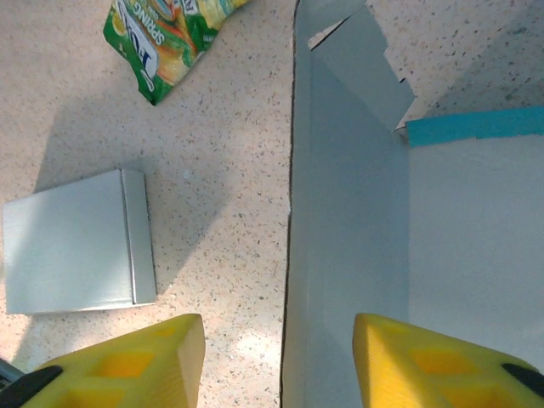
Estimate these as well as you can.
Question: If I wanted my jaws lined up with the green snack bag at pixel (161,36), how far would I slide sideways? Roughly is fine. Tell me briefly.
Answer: About 11 centimetres to the left.

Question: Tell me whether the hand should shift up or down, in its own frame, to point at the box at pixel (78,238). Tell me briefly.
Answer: It's down in the gripper's frame.

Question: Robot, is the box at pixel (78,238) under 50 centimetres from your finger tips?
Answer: yes

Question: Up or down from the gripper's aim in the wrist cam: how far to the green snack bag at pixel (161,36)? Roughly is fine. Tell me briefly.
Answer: Offset is 8 centimetres up.

